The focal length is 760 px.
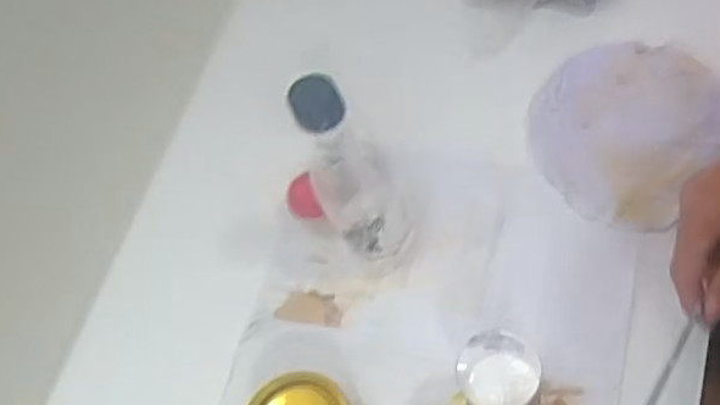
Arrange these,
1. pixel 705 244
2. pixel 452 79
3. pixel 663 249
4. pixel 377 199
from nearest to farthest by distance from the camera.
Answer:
pixel 705 244, pixel 663 249, pixel 377 199, pixel 452 79

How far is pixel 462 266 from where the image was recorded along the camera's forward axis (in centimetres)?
62.4

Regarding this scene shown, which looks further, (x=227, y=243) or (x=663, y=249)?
(x=227, y=243)

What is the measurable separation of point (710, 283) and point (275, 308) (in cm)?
34.5

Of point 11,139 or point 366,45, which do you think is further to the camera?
point 366,45

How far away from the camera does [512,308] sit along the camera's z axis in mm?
597

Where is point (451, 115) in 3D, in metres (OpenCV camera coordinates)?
(0.085, -0.079, 0.697)

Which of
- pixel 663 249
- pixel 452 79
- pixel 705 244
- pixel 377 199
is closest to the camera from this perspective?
pixel 705 244

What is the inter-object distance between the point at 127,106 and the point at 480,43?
31.5 cm

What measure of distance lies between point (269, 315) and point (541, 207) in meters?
0.242

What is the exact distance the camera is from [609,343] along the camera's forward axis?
564mm

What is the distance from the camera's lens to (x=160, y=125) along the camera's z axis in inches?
27.88

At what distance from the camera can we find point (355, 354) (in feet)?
1.990

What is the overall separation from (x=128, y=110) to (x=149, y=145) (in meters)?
0.032

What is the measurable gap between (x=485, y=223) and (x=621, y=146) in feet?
0.441

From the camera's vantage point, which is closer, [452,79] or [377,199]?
[377,199]

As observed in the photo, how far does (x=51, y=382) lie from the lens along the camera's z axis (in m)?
0.645

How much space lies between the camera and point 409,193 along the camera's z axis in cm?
65.4

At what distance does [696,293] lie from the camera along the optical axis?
47.5 centimetres

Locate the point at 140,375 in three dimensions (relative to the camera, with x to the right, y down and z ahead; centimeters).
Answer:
(-17.1, 13.9, 63.8)

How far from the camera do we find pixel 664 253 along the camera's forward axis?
0.580m

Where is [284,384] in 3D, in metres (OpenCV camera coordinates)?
(-0.050, 0.124, 0.526)

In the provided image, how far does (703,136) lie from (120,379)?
0.519 metres
